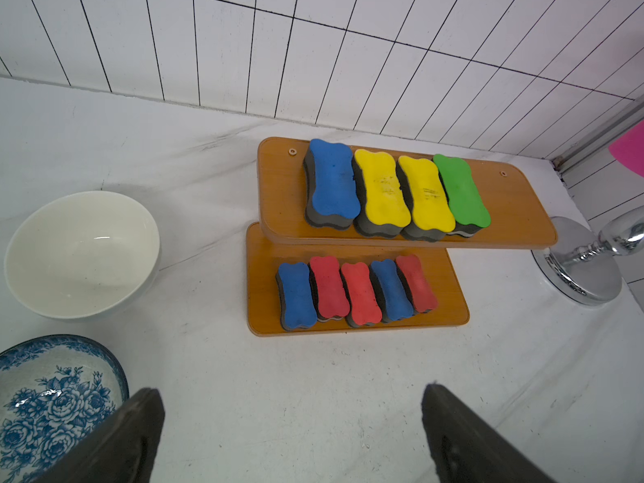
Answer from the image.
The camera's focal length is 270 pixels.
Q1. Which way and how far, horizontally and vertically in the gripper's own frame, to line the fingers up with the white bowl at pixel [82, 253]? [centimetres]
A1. 21.4 to the left; 5.4 down

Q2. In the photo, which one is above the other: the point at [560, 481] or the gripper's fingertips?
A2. The gripper's fingertips.

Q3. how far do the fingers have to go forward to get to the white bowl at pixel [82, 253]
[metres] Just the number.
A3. 0.192

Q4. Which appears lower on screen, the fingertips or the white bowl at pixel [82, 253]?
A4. The fingertips.

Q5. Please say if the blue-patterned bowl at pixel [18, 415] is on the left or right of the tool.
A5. left

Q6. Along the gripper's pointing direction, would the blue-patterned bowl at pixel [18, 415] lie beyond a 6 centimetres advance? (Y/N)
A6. Y.

